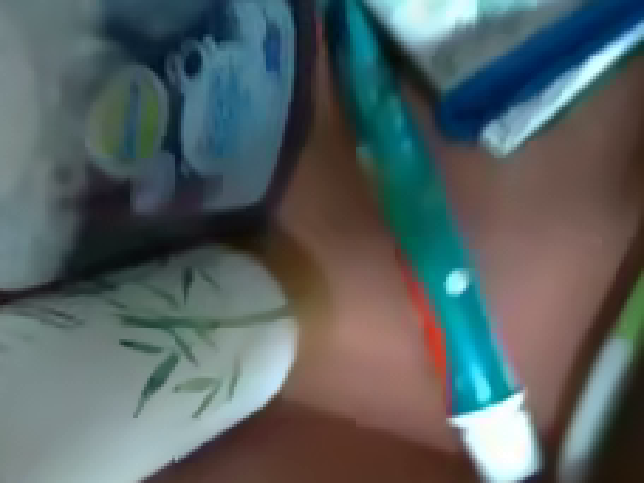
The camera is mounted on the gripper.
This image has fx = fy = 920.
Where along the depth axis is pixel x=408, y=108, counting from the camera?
Its depth is about 0.234 m.

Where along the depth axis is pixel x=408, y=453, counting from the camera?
Its depth is about 0.268 m.

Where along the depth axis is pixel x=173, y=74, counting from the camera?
Its depth is about 0.201 m.

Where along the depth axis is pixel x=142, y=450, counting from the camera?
Its depth is about 0.195 m.

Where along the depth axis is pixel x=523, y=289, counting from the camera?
Its depth is about 0.248 m.

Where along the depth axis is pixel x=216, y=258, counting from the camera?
Its depth is about 0.243 m.

